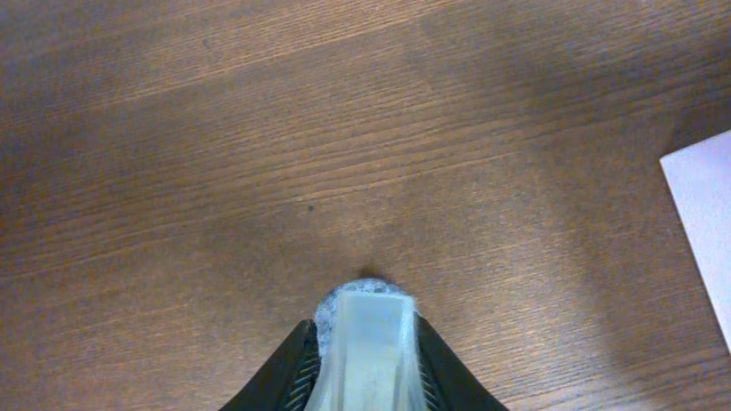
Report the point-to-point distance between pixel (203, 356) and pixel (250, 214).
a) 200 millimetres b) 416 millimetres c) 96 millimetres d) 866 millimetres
c
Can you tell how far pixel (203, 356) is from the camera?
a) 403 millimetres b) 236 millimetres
b
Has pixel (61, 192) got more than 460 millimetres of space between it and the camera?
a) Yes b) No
b
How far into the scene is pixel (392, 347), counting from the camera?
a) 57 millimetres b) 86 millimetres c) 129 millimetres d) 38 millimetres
b
